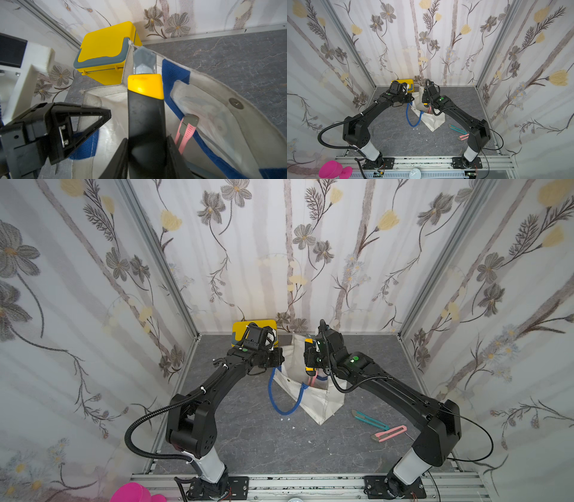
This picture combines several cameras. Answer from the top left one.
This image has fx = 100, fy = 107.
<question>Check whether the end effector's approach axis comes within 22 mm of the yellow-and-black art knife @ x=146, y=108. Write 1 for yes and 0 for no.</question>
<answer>0</answer>
